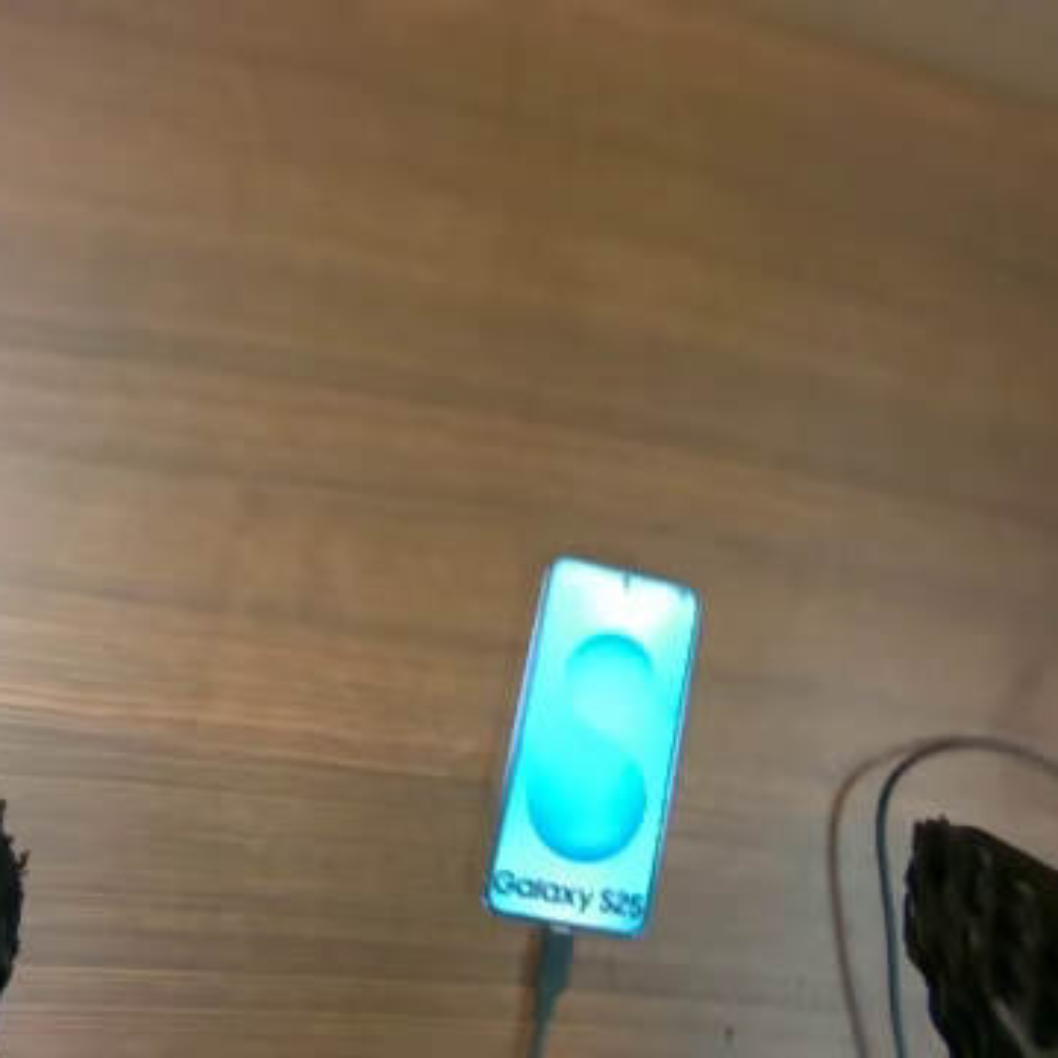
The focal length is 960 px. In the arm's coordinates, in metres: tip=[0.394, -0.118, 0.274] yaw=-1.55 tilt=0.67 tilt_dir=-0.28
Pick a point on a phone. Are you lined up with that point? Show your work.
Phone: at (618, 618)
Spot straight below the gripper: (307, 743)
Error right in the picture ≈ 0.128 m
Error up in the picture ≈ 0.053 m
Picture right, in the arm's axes = (cos(yaw), sin(yaw)) = (cos(-1.55), sin(-1.55)) = (0.021, -1.000)
Picture up, in the arm's axes = (-sin(yaw), cos(yaw)) = (1.000, 0.021)
Move = error right × picture right + error up × picture up = 0.128 × (0.021, -1.000) + 0.053 × (1.000, 0.021) = (0.056, -0.127) m
Goal = tip + move = (0.394, -0.118) + (0.056, -0.127) = (0.450, -0.245) m
Distance to move = √(0.056² + (-0.127)²) = 0.139 m
Lined up (within 0.02 m)? 0.139 ≥ 0.02, so no
